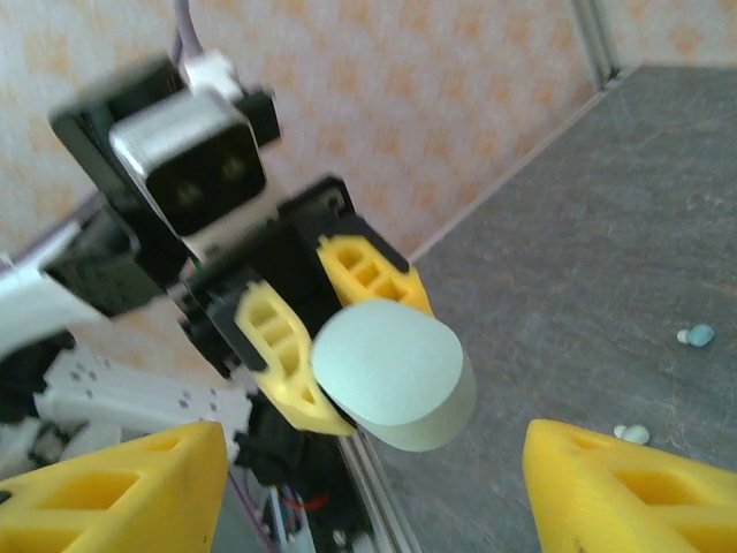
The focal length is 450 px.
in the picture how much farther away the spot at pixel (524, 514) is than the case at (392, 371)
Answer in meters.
0.265
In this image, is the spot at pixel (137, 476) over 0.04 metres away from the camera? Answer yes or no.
yes
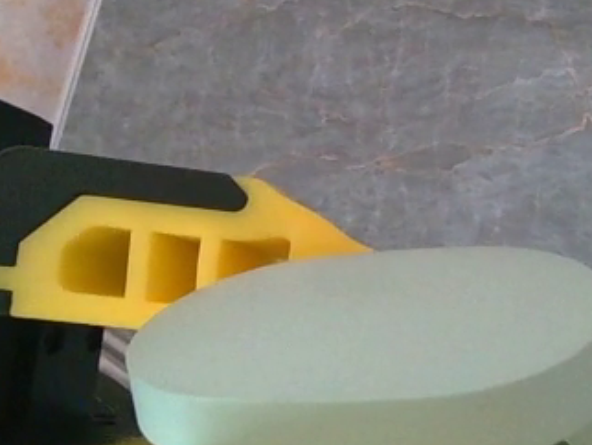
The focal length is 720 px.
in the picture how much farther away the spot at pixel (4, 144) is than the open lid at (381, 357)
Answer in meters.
0.069
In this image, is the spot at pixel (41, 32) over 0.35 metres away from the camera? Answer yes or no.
yes
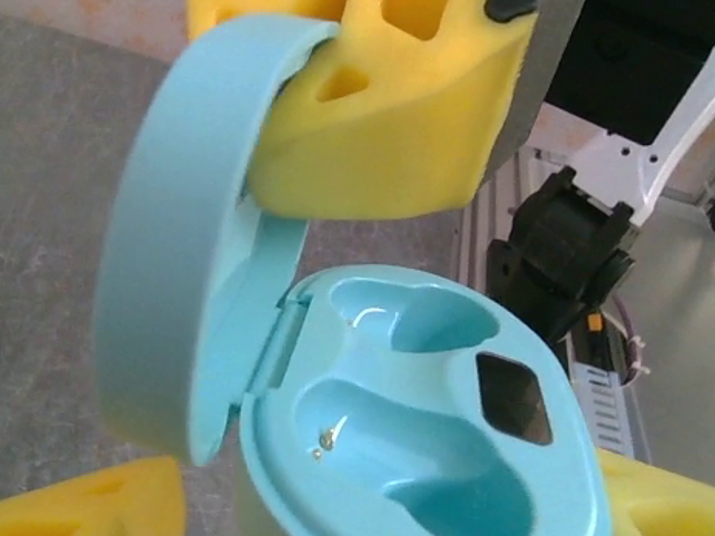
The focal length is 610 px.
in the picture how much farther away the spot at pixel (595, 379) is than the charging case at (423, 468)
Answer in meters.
0.447
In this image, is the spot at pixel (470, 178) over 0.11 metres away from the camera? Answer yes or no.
no
